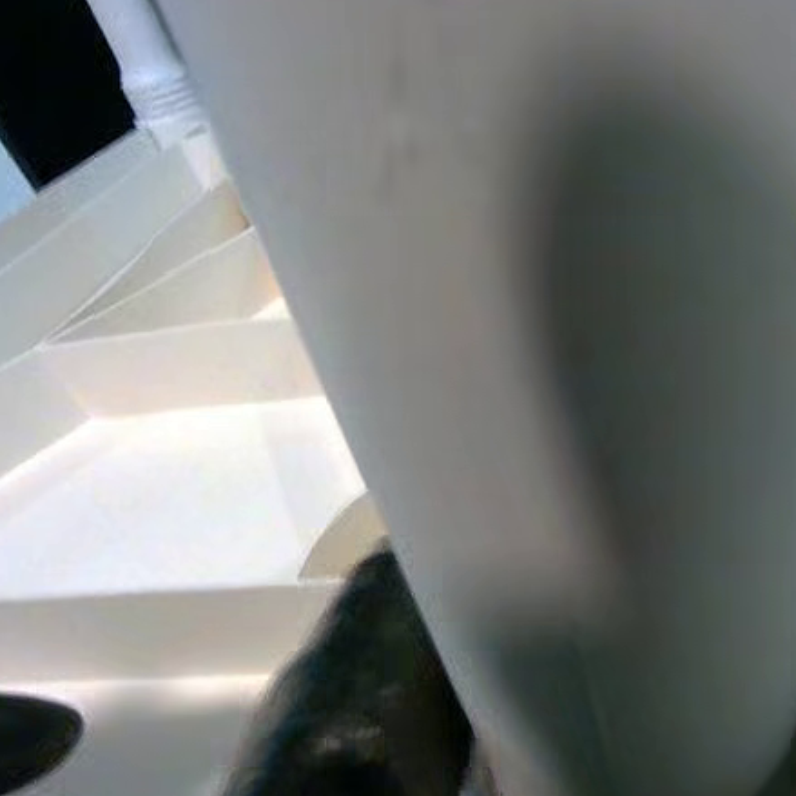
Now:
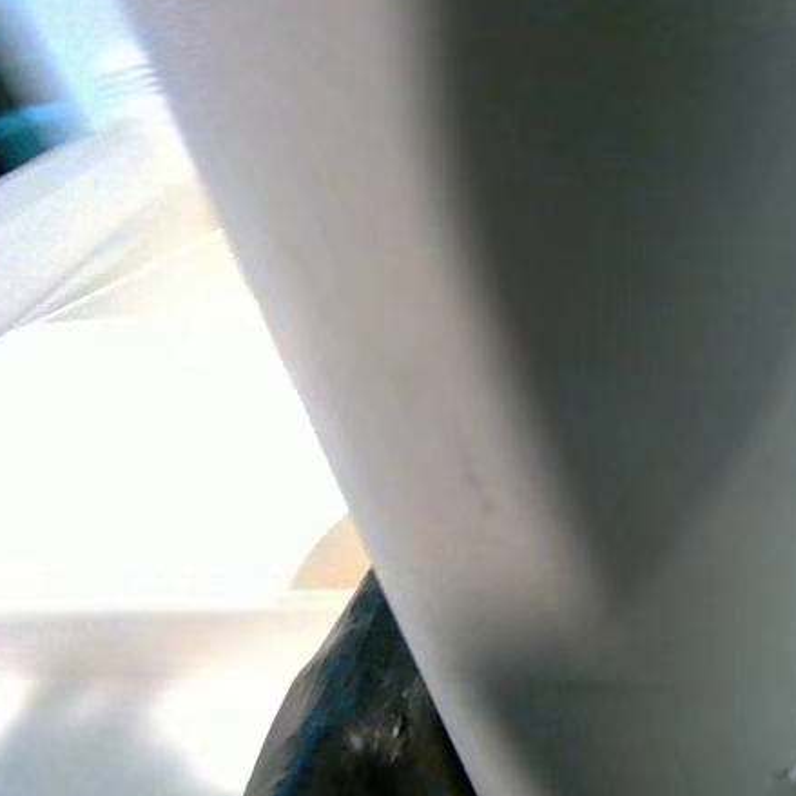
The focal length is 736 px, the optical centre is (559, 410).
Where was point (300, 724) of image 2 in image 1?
on the gripper
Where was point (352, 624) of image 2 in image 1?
on the gripper
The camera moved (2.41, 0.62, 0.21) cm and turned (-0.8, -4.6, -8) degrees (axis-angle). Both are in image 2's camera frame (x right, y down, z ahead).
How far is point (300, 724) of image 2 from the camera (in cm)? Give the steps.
In image 1: it moves with the camera, so can't triangulate
Depth by eye: about 5.9 cm
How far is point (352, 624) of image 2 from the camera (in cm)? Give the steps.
In image 1: it moves with the camera, so can't triangulate
Depth by eye: about 6.7 cm
